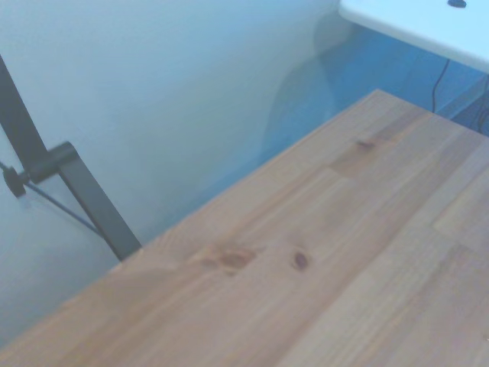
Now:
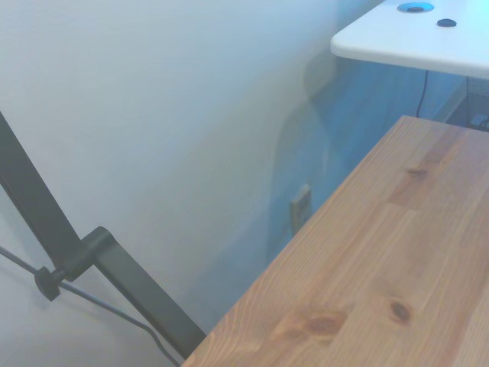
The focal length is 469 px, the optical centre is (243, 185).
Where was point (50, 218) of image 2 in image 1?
[20, 127]
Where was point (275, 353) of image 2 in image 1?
[187, 274]
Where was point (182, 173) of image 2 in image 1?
[170, 105]
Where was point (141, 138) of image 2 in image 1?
[132, 66]
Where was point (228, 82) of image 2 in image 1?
[229, 25]
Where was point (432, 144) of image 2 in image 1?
[390, 121]
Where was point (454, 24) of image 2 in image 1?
[464, 5]
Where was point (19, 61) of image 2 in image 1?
out of view
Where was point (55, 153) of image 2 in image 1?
[46, 68]
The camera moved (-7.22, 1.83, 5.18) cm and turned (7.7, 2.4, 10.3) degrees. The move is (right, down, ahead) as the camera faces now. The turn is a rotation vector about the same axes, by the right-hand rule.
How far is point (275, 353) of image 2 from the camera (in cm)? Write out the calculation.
Same point in image 1: (187, 274)
Lens distortion: small
With the camera's turn undone = (187, 274) rotated by (-7.7, -2.4, -10.3) degrees = (188, 353)
Shift in x = 188 - 275 = -87 px
Pixels from centre = 188 - 243 = -55 px
Depth = (focal length × move right - pixels from centre × move ahead) / shift = (469 × (-7.22) - (-55) × 5.18) / (-87) = (-3386.18 - (-284.9)) / (-87) = -3101.28 / (-87) = 35.6 cm
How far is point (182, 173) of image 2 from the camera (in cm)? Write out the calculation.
Same point in image 1: (170, 105)
Lens distortion: small
With the camera's turn undone = (170, 105) rotated by (-7.7, -2.4, -10.3) degrees = (143, 184)
Shift in x = 143 - 182 = -39 px
Pixels from centre = 143 - 243 = -100 px
Depth = (focal length × move right - pixels from centre × move ahead) / shift = (469 × (-7.22) - (-100) × 5.18) / (-39) = (-3386.18 - (-518)) / (-39) = -2868.18 / (-39) = 73.5 cm
